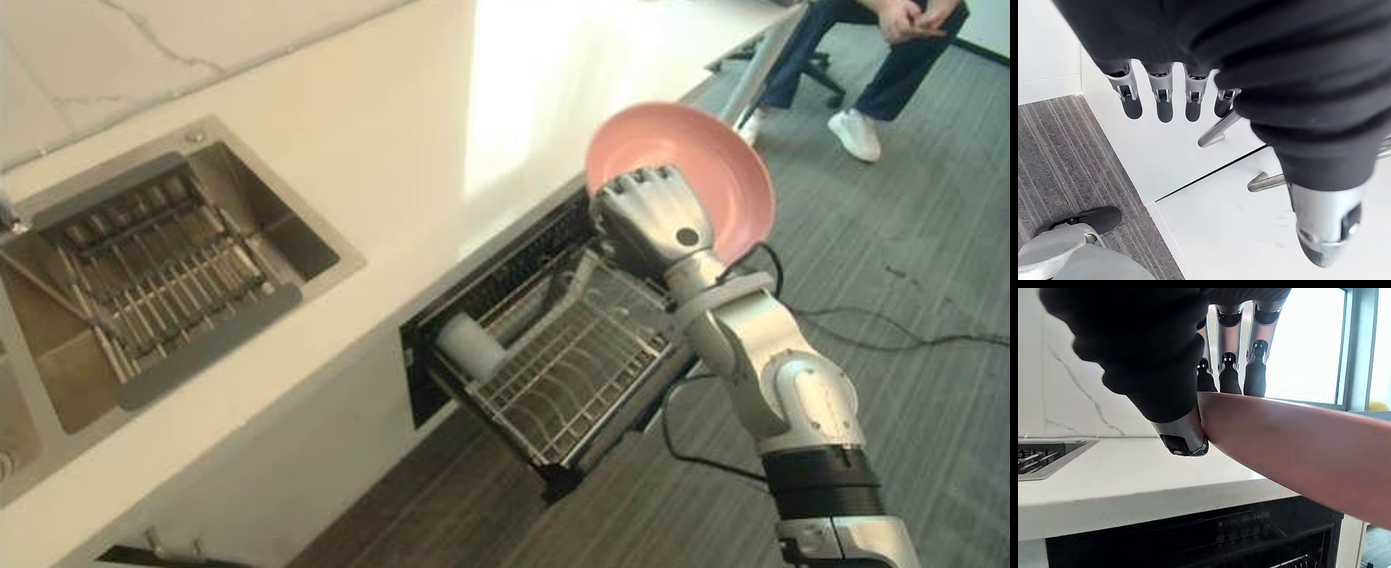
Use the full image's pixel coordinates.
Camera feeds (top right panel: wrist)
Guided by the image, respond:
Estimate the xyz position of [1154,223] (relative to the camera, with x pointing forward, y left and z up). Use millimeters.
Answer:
(608, 156, -260)

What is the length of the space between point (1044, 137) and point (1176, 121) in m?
0.452

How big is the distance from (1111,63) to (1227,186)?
0.223 meters

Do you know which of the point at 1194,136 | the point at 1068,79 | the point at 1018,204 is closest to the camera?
the point at 1194,136

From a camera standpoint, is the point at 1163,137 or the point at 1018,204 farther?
the point at 1018,204

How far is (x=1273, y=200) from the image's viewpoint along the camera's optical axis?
21.6 cm

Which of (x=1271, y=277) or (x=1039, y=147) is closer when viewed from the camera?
(x=1271, y=277)

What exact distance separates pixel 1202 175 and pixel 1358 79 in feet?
0.954

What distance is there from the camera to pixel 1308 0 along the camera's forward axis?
3.4 cm

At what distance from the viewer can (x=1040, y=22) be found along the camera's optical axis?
381 mm

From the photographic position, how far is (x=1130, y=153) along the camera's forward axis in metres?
0.538

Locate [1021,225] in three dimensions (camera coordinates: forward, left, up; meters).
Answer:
(0.474, 0.437, -0.204)

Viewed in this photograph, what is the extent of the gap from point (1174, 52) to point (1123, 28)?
18mm

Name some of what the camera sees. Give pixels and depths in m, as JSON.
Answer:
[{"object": "white cabinet", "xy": [1213, 238], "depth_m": 0.393}]

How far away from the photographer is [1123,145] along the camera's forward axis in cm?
55.0

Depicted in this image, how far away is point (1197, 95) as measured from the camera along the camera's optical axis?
0.500 feet

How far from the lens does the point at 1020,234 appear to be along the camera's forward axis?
0.469 m

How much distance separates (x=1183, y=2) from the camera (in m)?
0.048
